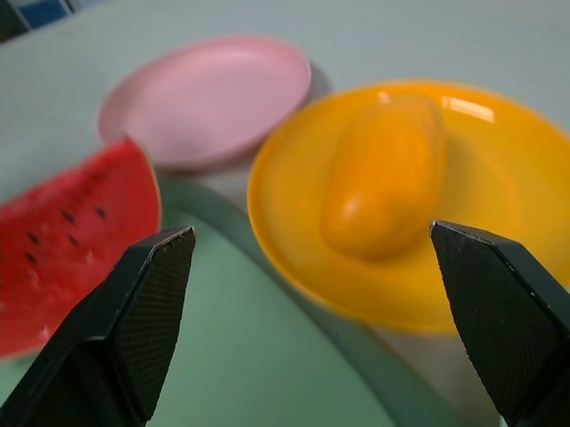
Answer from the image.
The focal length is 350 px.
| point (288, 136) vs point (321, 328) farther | point (288, 136) |
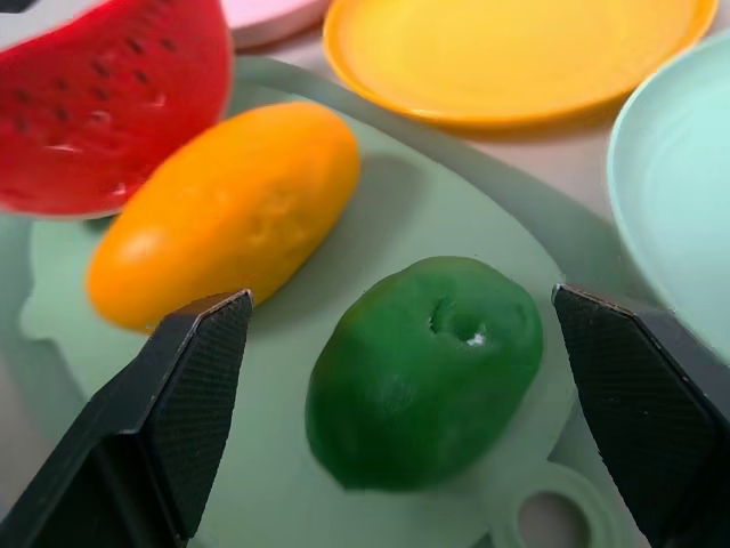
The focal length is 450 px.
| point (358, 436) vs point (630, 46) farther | point (630, 46) |
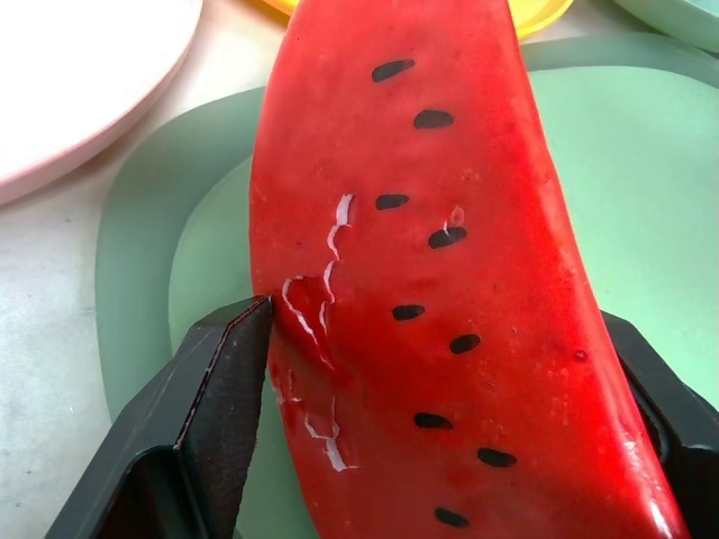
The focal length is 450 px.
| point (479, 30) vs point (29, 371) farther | point (29, 371) |
